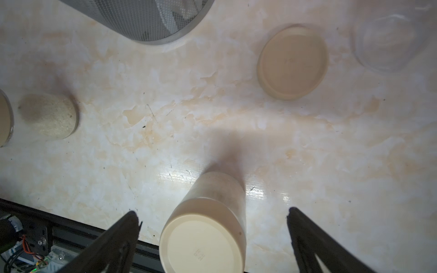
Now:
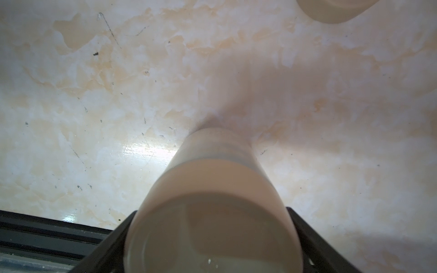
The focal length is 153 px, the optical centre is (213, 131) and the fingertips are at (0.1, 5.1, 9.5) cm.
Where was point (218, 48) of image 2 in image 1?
[215, 120]
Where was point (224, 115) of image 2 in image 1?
[222, 161]
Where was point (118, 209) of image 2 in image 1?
[153, 227]
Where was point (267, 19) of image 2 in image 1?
[245, 101]
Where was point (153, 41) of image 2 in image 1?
[175, 118]
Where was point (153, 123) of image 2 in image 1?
[176, 167]
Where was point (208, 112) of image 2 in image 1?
[211, 160]
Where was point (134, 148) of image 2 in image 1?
[164, 184]
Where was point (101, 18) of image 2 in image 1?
[147, 107]
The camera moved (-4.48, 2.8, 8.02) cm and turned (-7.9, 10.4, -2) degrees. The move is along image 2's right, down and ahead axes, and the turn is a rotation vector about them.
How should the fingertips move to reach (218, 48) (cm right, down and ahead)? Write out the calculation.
In image 1: (215, 120)
Lens distortion: small, but non-square pixels can throw off triangulation
Depth by eye ≈ 15.7 cm
Right of the camera ≈ 0.6 cm
Down from the camera ≈ -7.9 cm
From the fingertips = (right, down, depth) − fingertips = (0.6, -7.9, 15.7) − (0.1, 5.1, 9.5) = (0.5, -13.0, 6.2) cm
Between the fingers? no
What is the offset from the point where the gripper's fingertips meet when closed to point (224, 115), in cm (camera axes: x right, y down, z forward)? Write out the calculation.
In image 1: (222, 161)
Lens distortion: small
Corrected for the turn = (222, 161) rotated by (7.9, -10.4, 2) degrees = (193, 139)
Shift in x = 193 − 224 = -31 px
Pixels from centre = 193 − 213 = -20 px
Depth = (focal length × move right − pixels from centre × move ahead) / shift = (153 × (-4.48) − (-20) × 8.02) / (-31) = (-685.44 − (-160.4)) / (-31) = -525.04 / (-31) = 16.9 cm
Right of the camera = (x − centre x) × depth / focal length = (224 − 213) × 16.9 / 153 = 1.2 cm
Down from the camera = (y − centre y) × depth / focal length = (115 − 131) × 16.9 / 153 = -1.8 cm
From the fingertips = (right, down, depth) − fingertips = (1.2, -1.8, 16.9) − (0.1, 5.1, 9.5) = (1.1, -6.9, 7.4) cm
Between the fingers? no
